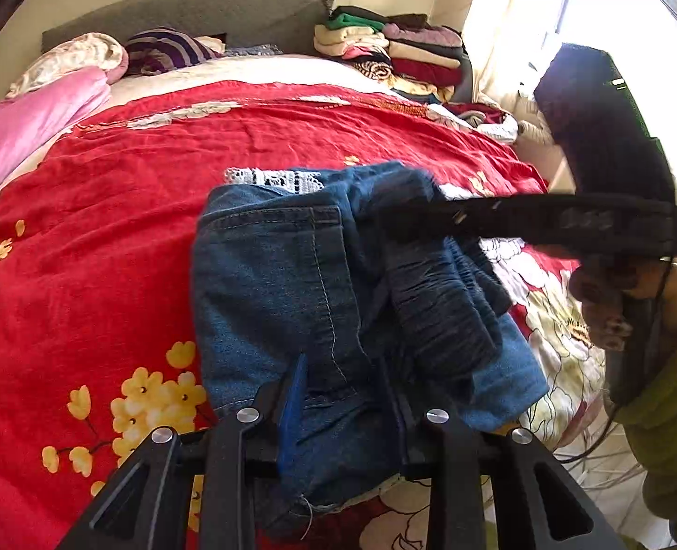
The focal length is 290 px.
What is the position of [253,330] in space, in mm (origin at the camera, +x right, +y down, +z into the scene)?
(-37, 24, 120)

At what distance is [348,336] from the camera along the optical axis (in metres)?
0.122

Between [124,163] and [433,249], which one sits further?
[124,163]

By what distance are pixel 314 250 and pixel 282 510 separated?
0.377 ft

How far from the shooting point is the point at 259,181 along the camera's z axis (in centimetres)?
17.8

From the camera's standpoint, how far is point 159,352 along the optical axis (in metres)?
0.128

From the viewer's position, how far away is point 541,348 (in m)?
0.180

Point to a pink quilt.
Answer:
(22, 123)

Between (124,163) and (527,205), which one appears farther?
(124,163)

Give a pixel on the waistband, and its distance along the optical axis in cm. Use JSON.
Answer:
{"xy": [443, 305], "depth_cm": 11.8}

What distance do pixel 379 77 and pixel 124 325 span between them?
174.9 cm

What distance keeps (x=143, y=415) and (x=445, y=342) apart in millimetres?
149

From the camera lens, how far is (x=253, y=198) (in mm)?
161

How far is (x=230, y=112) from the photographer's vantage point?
1.219 ft

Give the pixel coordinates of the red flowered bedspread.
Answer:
[87,245]

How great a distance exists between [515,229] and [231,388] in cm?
12.8

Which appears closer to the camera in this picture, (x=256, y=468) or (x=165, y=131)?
(x=256, y=468)

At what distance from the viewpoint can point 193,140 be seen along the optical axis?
11.32 inches

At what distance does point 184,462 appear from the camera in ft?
0.187

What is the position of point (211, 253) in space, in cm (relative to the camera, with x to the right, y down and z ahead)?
(-6.3, -1.1, 13.3)
